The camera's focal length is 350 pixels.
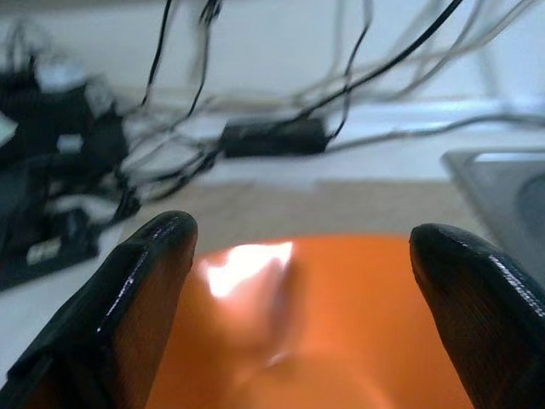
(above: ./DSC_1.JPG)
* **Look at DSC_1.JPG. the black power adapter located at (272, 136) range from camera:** 439 mm
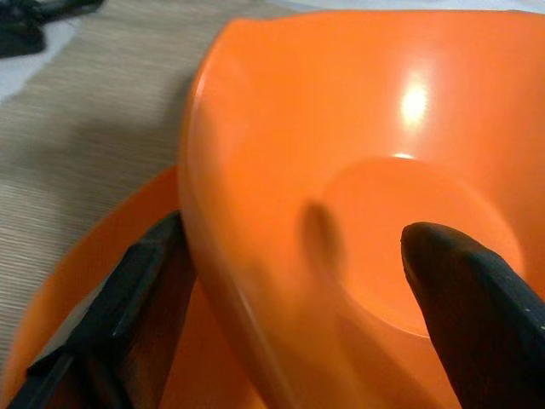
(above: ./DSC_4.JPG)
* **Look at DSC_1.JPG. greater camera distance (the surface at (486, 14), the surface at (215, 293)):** the surface at (486, 14)
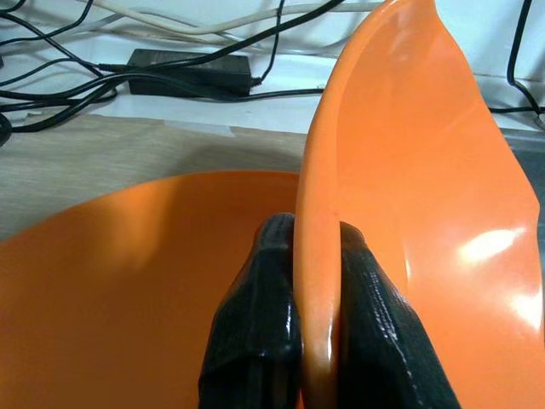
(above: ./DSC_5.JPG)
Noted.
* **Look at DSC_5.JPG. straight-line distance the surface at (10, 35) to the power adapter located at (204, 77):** 218 mm
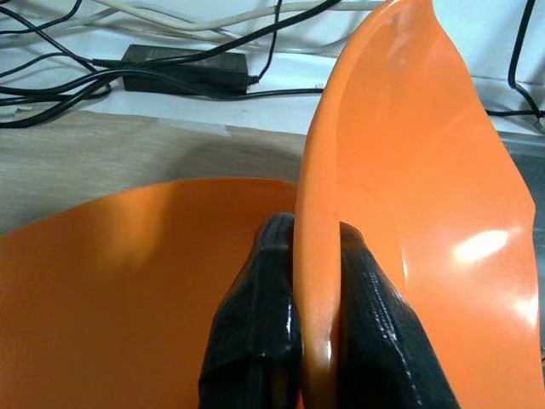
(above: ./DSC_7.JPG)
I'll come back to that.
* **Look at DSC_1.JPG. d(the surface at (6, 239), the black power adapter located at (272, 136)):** 292 mm
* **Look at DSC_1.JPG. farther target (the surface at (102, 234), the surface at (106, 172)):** the surface at (106, 172)
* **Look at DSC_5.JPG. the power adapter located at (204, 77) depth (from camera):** 381 mm
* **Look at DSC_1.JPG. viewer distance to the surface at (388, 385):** 169 mm
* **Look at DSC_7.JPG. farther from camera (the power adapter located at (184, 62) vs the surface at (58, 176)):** the power adapter located at (184, 62)
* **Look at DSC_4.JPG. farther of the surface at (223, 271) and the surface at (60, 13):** the surface at (60, 13)
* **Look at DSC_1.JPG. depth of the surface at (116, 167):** 453 mm
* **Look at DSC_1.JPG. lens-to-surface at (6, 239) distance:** 284 mm
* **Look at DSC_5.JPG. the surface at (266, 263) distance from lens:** 66 mm
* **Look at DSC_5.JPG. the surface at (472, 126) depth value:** 176 mm
